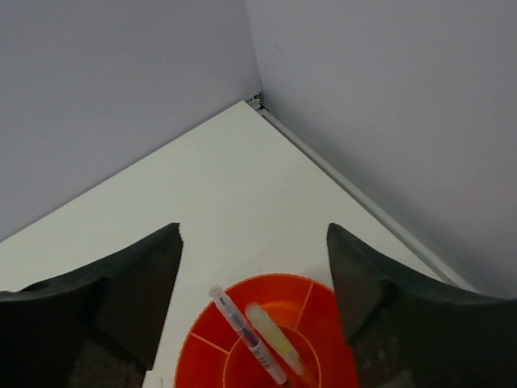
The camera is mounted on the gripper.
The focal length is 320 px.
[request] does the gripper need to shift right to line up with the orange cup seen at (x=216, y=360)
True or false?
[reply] false
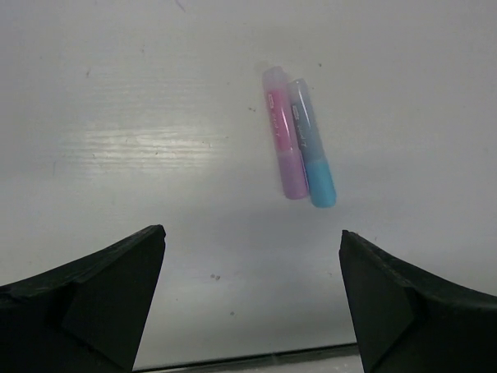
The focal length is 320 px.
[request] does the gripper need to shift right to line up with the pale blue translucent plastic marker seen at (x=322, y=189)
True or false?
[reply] true
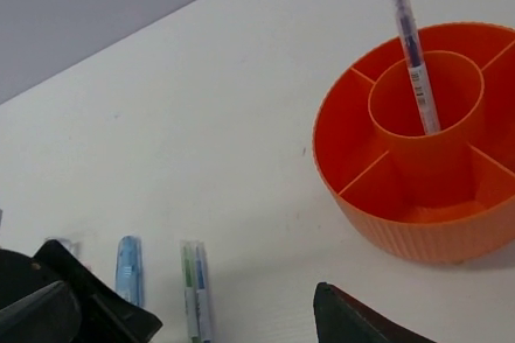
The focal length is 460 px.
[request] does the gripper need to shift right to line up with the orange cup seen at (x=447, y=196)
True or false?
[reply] true
